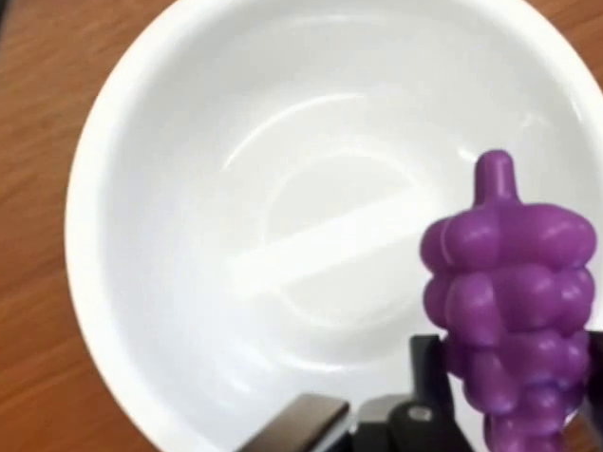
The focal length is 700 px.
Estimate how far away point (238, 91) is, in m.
0.280
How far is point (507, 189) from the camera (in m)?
0.164
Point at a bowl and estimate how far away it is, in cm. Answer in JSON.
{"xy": [174, 245], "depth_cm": 28.5}
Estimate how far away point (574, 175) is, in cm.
26.8
